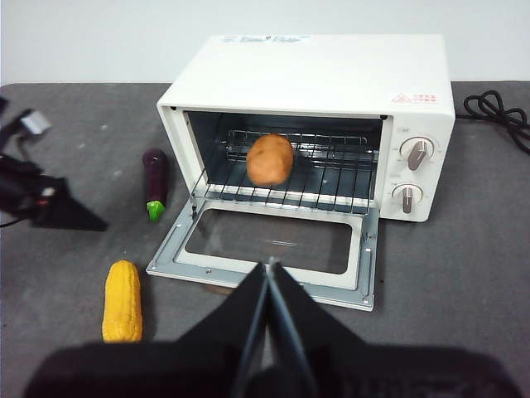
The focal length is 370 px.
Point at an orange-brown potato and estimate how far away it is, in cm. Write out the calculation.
Location: (271, 158)
Edge pixels: (269, 133), (269, 186)
Span in pixels = 186 - 133 = 53 px
Physical span ≈ 7.5 cm
Distance = focal length * physical span / span in pixels = 370 * 7.5 / 53 = 52.4 cm
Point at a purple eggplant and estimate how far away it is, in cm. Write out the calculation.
Location: (154, 182)
Edge pixels: (144, 184), (168, 183)
Span in pixels = sqrt((168 - 144)^2 + (184 - 183)^2) = 24 px
Physical span ≈ 4.0 cm
Distance = focal length * physical span / span in pixels = 370 * 4.0 / 24 = 61.7 cm
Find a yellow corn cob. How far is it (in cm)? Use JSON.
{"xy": [122, 301], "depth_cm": 47.0}
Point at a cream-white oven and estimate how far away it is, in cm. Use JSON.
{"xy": [331, 66], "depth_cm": 50.3}
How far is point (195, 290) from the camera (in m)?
0.515
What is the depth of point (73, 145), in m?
0.787
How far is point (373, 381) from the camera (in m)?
0.053
